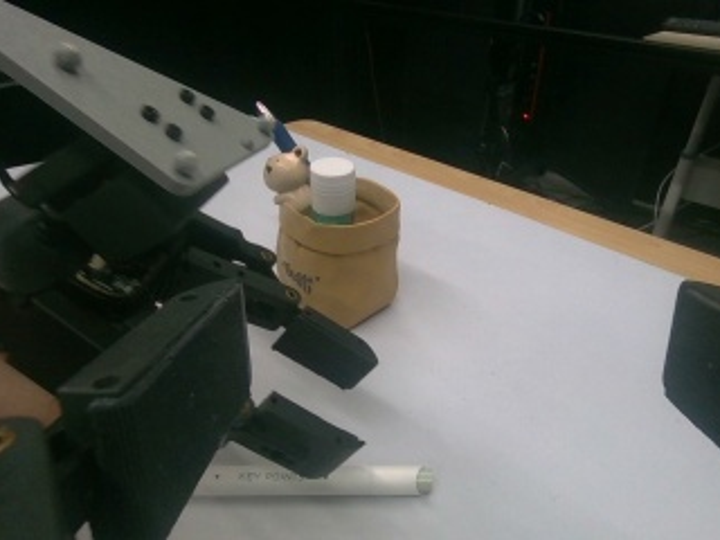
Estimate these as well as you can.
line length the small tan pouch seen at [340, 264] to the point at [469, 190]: 30 centimetres
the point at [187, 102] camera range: 15 centimetres
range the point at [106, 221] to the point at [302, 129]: 61 centimetres
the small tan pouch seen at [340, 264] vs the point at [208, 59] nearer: the small tan pouch seen at [340, 264]
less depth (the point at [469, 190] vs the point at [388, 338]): the point at [388, 338]
